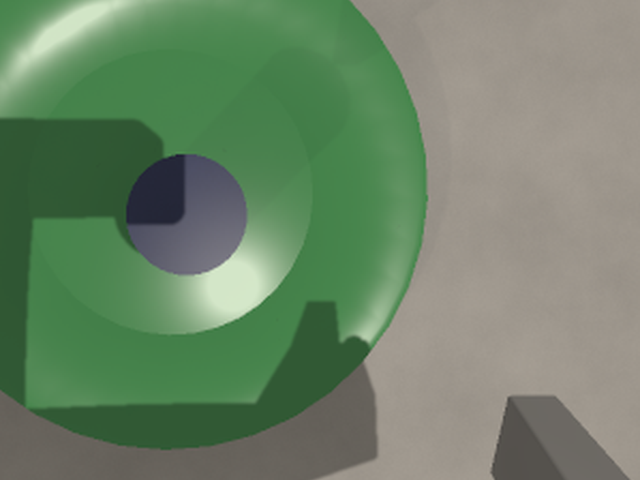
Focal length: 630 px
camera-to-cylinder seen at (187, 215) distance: 19.4 cm
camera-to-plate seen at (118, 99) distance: 24.1 cm
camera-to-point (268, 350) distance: 24.7 cm
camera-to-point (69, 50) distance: 23.3 cm
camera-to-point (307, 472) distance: 26.1 cm
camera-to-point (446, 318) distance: 27.6 cm
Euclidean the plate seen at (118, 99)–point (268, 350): 11.5 cm
